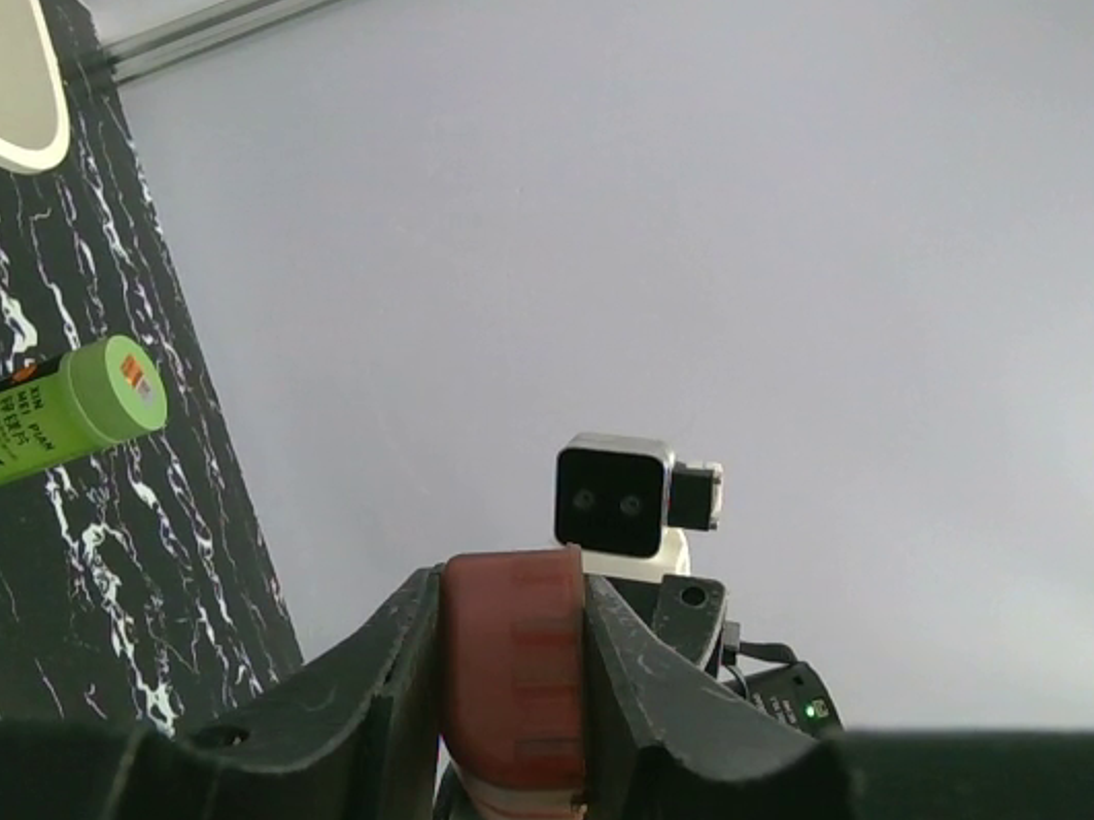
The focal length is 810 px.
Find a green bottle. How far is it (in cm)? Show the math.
Position in the image: (64, 408)
Edge pixels: (20, 370), (53, 463)
Size in pixels = sqrt((53 - 20)**2 + (463 - 370)**2) = 99 px
Real size ~ 4.6 cm
Depth = focal length * real size / size in pixels = 810 * 4.6 / 99 = 37.6 cm
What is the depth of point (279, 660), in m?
0.699
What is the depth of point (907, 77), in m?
0.774
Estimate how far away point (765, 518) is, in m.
0.794
